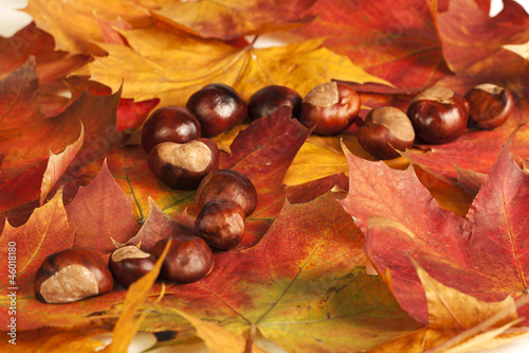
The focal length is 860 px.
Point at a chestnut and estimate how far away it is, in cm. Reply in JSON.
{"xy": [72, 276], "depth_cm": 34.4}
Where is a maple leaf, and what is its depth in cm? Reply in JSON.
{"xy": [214, 65], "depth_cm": 52.9}
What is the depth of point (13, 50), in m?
0.550
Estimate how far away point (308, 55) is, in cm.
53.3
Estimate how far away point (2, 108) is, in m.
0.458
